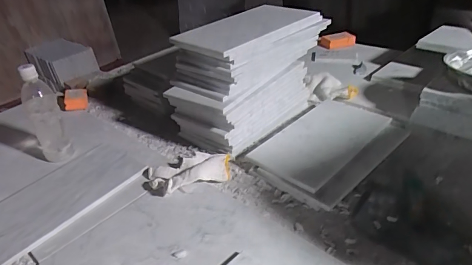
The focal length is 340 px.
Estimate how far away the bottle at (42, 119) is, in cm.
71.0
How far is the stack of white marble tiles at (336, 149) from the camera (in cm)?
71.7
